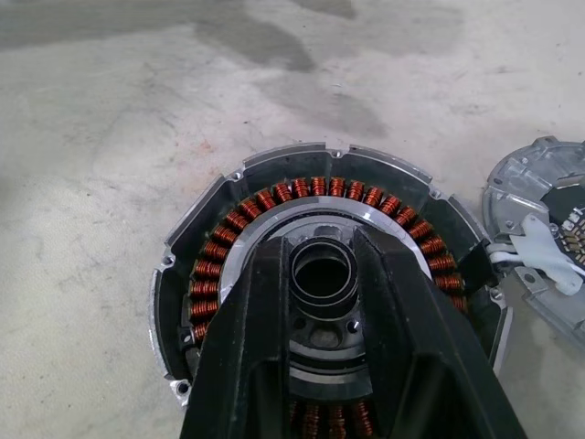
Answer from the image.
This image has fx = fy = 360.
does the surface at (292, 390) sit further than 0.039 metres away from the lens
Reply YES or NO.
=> YES.
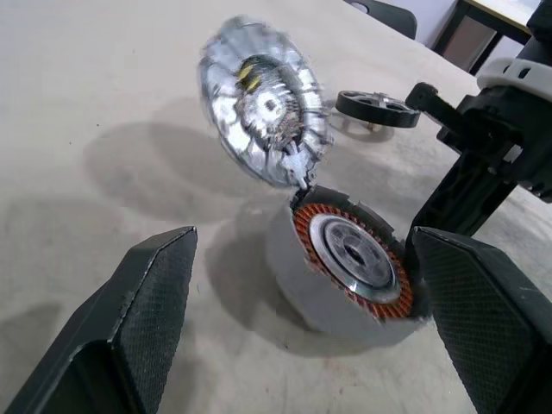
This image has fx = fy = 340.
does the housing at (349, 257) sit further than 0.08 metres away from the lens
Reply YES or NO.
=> YES.
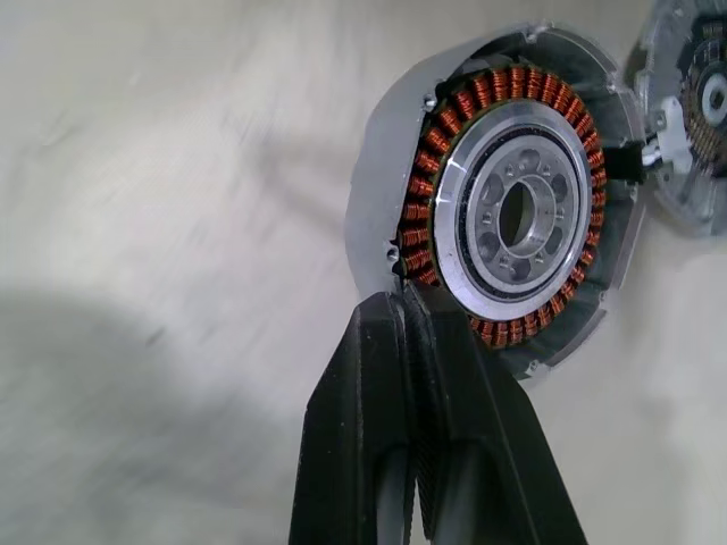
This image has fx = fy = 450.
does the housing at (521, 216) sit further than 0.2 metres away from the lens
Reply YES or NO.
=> NO.
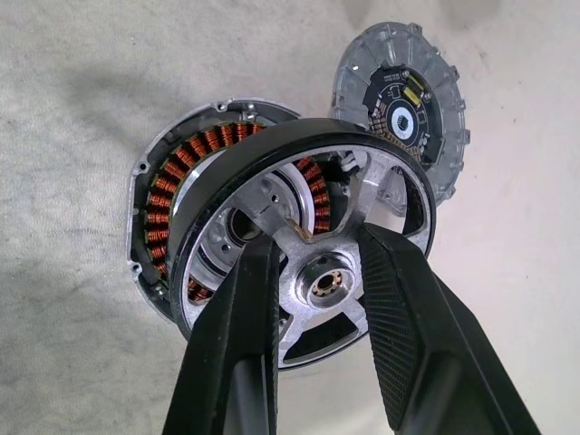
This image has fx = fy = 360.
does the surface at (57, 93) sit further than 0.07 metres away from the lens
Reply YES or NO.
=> YES.
